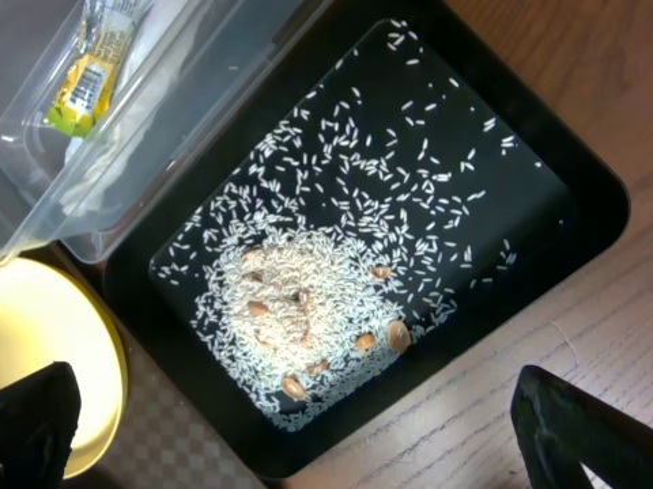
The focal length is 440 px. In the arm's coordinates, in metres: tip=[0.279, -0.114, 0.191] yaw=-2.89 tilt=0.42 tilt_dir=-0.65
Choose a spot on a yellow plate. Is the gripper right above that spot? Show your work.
Yellow plate: pixel (23, 321)
Spot straight below the gripper: (373, 267)
Gap right in the picture ≈ -0.287 m
Gap up in the picture ≈ -0.059 m
Picture right, in the arm's axes = (cos(yaw), sin(yaw)) = (cos(-2.89), sin(-2.89)) = (-0.969, -0.249)
Picture up, in the arm's axes = (-sin(yaw), cos(yaw)) = (0.249, -0.969)
Move = gap right × picture right + gap up × picture up = -0.287 × (-0.969, -0.249) + (-0.059) × (0.249, -0.969) = (0.263, 0.129) m
Goal = tip + move = (0.279, -0.114) + (0.263, 0.129) = (0.542, 0.015) m
Distance to move = √(0.263² + 0.129²) = 0.293 m
Lined up (within 0.02 m)? 0.293 ≥ 0.02, so no
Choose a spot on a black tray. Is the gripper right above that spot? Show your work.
Black tray: pixel (591, 208)
Spot straight below the gripper: (373, 267)
Gap right in the picture ≈ 0.119 m
Gap up in the picture ≈ 0.039 m
Picture right, in the arm's axes = (cos(yaw), sin(yaw)) = (cos(-2.89), sin(-2.89)) = (-0.969, -0.249)
Picture up, in the arm's axes = (-sin(yaw), cos(yaw)) = (0.249, -0.969)
Move = gap right × picture right + gap up × picture up = 0.119 × (-0.969, -0.249) + 0.039 × (0.249, -0.969) = (-0.106, -0.067) m
Goal = tip + move = (0.279, -0.114) + (-0.106, -0.067) = (0.173, -0.181) m
Distance to move = √((-0.106)² + (-0.067)²) = 0.125 m
Lined up (within 0.02 m)? 0.125 ≥ 0.02, so no
